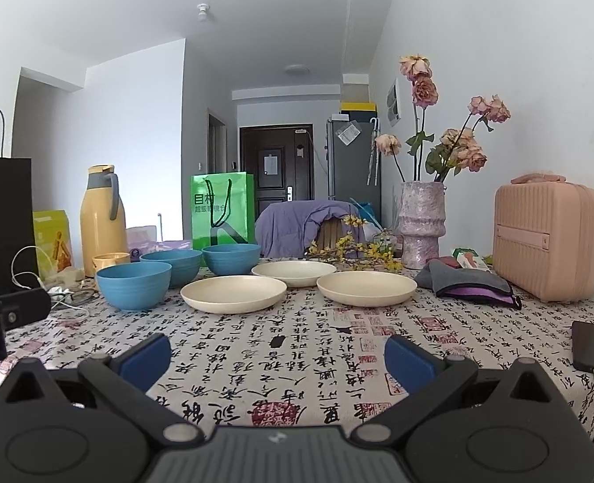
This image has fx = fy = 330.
Looking at this photo, what's the depth of pixel (115, 137)?
9.7 ft.
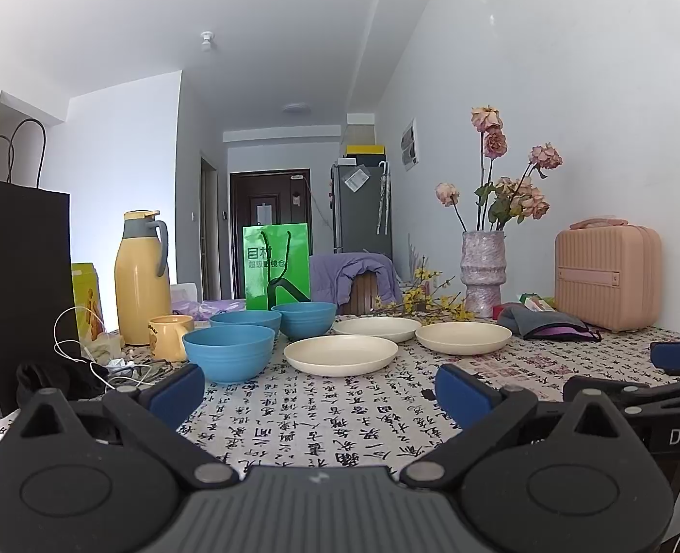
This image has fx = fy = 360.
Looking at this photo, what's the depth of pixel (30, 147)?
8.4 ft.
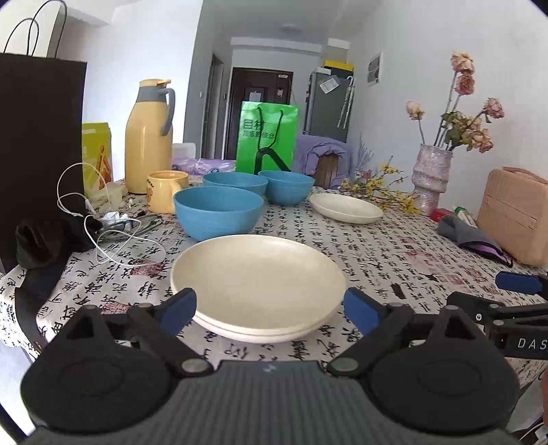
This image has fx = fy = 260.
Looking at this photo, what's the depth of pixel (415, 293)?
1.1 ft.
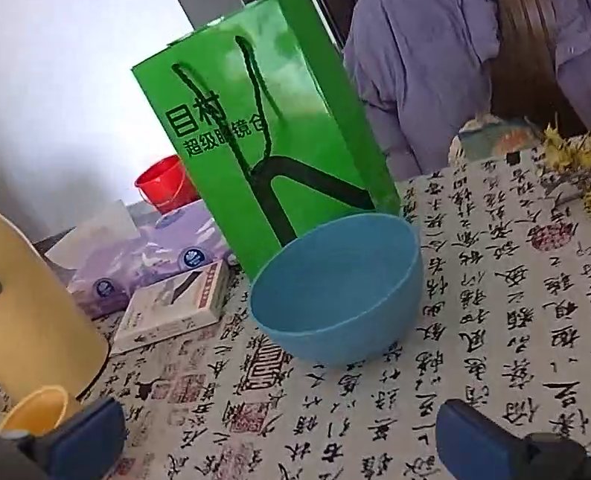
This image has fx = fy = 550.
Looking at this photo, what's the depth of pixel (51, 178)?
10.7 ft.
